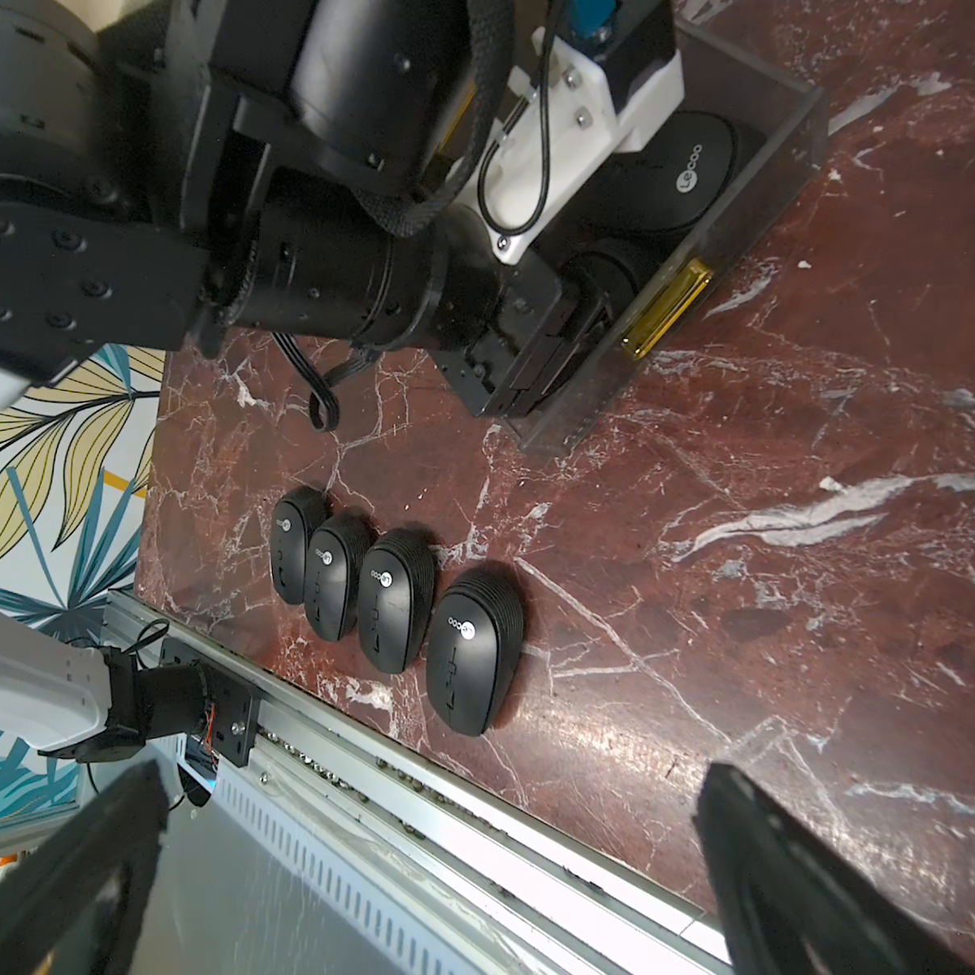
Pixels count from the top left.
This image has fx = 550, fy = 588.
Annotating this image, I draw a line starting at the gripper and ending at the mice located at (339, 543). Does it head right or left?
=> Left
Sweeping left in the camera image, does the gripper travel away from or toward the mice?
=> Toward
